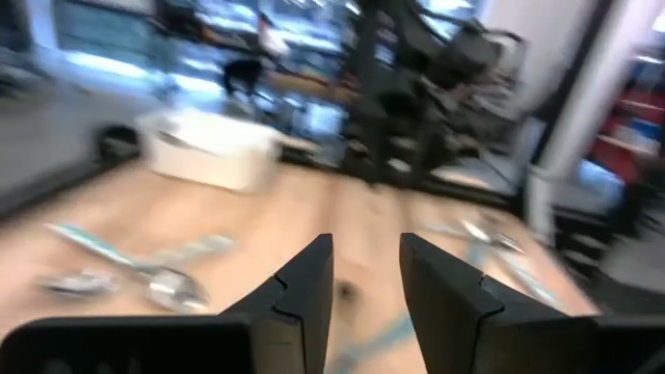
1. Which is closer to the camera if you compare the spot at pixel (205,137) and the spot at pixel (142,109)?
The spot at pixel (205,137).
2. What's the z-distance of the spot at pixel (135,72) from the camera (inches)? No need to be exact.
170 inches.
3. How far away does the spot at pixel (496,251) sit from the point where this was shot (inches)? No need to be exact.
21 inches.
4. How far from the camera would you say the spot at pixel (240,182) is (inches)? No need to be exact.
21 inches.
